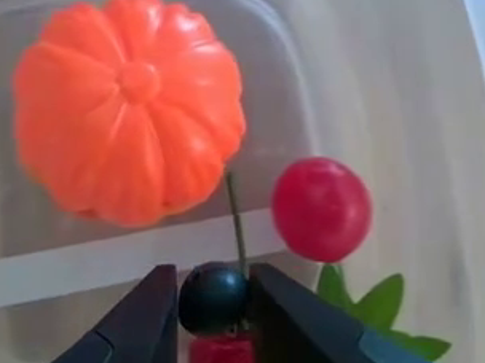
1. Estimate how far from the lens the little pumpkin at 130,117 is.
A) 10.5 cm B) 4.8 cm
A
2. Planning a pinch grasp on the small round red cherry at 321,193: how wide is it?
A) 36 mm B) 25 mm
B
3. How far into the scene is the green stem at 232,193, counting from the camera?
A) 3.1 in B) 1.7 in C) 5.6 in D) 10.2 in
C
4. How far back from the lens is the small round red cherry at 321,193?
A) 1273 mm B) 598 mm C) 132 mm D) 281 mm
C
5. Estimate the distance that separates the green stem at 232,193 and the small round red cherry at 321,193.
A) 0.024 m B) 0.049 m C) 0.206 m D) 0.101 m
A
